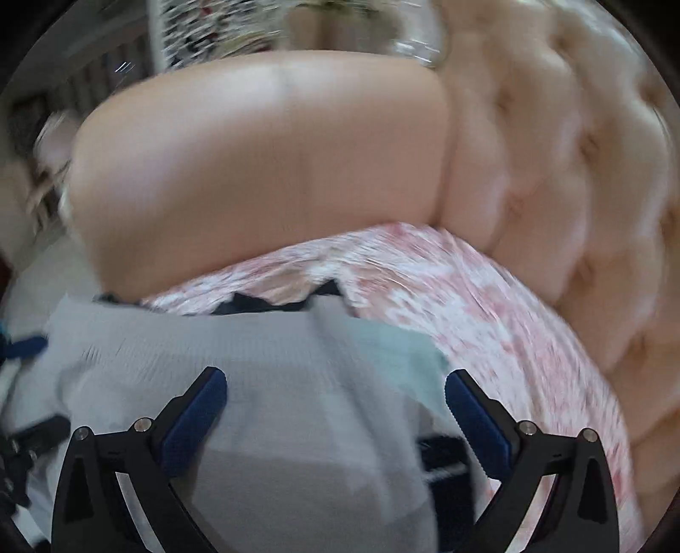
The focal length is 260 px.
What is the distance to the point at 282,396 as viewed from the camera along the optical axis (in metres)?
0.097

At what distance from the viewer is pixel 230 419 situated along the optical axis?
8.9 cm

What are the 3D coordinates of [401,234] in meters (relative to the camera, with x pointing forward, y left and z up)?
(0.298, -0.079, 0.066)

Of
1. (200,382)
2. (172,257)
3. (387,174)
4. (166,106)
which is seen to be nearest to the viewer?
(200,382)

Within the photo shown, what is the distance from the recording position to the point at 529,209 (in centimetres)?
23.9

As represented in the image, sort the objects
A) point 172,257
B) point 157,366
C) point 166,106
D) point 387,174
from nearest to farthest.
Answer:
point 157,366 → point 166,106 → point 172,257 → point 387,174

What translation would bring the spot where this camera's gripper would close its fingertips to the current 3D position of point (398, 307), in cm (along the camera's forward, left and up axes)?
(8.4, -5.2, 2.2)

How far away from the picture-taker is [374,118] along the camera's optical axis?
22.3 cm

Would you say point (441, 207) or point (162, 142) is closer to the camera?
point (162, 142)

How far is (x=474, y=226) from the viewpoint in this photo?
311 mm

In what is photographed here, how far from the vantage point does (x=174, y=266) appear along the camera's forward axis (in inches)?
8.81

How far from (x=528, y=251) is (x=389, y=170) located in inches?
7.86

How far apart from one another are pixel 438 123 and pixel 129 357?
1.224 ft

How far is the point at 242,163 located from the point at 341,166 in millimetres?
97

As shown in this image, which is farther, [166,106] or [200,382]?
[166,106]

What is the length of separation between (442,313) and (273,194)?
18.7cm

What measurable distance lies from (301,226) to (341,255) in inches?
2.01

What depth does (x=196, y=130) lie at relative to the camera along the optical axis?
167 mm

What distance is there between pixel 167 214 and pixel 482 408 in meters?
0.259

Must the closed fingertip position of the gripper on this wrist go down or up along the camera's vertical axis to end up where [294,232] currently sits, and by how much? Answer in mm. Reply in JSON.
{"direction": "up", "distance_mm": 96}

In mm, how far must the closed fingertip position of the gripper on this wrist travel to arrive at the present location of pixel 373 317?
83

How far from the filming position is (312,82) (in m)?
0.184

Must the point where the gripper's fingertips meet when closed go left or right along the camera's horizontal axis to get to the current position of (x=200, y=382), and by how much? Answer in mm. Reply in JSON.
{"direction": "left", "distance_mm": 52}

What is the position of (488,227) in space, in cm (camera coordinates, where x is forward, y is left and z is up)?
(29.7, -20.4, 8.4)

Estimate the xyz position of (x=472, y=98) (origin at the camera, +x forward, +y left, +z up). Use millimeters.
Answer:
(233, -179, 248)

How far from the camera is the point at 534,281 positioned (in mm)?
257

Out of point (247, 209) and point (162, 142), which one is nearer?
point (162, 142)
